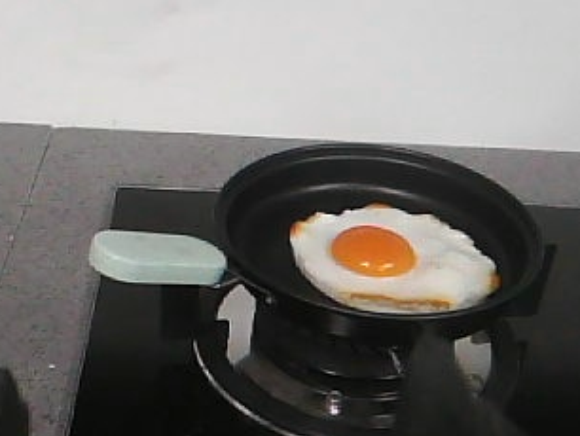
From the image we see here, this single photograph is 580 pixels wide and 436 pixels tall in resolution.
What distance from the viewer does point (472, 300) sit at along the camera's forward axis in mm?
450

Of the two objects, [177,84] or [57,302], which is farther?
[177,84]

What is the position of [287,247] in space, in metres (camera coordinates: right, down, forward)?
(-0.002, 0.015, 0.480)

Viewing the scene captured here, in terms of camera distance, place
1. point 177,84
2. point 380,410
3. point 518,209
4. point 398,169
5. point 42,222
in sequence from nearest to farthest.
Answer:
point 380,410
point 518,209
point 398,169
point 42,222
point 177,84

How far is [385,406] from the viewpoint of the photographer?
46.8 centimetres

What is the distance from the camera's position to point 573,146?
0.78 meters

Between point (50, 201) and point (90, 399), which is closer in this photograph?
point (90, 399)

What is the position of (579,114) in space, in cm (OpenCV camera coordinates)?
(23.0, -8.2, 76.3)

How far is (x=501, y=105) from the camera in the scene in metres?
0.75

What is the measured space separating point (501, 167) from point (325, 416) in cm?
35.1

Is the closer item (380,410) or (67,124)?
(380,410)

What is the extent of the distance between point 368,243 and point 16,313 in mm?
211

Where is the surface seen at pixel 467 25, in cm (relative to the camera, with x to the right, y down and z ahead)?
(13.3, -14.5, 71.6)

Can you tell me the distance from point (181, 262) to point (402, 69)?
385mm

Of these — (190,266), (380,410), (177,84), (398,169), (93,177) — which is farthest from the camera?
(177,84)

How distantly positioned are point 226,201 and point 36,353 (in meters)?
0.14

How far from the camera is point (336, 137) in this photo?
0.76 m

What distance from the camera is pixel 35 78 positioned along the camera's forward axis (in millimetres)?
721

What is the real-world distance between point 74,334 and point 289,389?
0.432 ft

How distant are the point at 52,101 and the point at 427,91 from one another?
0.978 feet

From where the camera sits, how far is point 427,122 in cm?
75.9

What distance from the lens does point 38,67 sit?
71.6 cm

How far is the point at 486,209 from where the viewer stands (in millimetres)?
512
